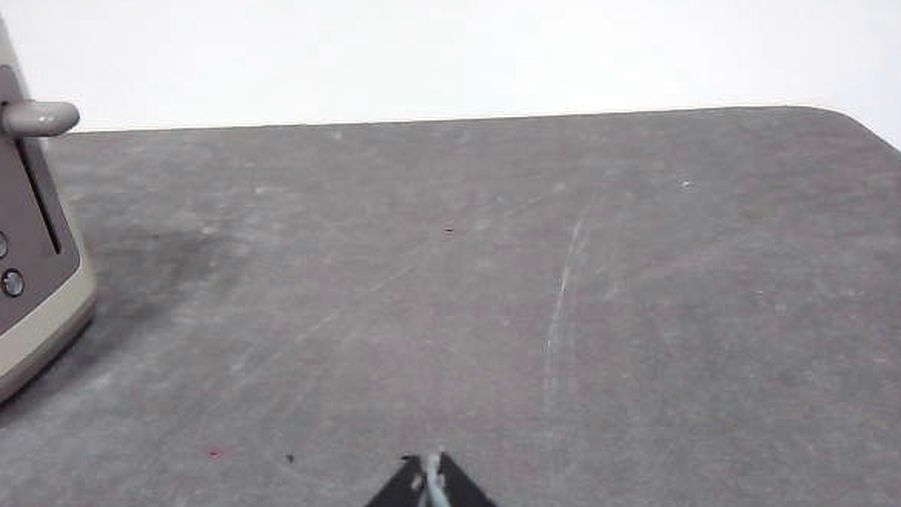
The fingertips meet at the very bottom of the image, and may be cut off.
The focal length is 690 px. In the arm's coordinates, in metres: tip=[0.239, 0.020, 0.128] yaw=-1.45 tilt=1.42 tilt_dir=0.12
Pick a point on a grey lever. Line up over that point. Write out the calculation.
Grey lever: at (39, 116)
Where the gripper would land: below the picture
Gap right in the picture ≈ -0.183 m
Gap up in the picture ≈ 0.245 m
Picture right, in the arm's axes = (cos(yaw), sin(yaw)) = (cos(-1.45), sin(-1.45)) = (0.121, -0.993)
Picture up, in the arm's axes = (-sin(yaw), cos(yaw)) = (0.993, 0.121)
Move = gap right * picture right + gap up * picture up = -0.183 * (0.121, -0.993) + 0.245 * (0.993, 0.121) = (0.221, 0.211) m
Target = tip + move = (0.239, 0.020) + (0.221, 0.211) = (0.460, 0.231) m
Length of the move = sqrt(0.221^2 + 0.211^2) = 0.306 m
Lined up already (within 0.02 m)? 0.306 >= 0.02, so no
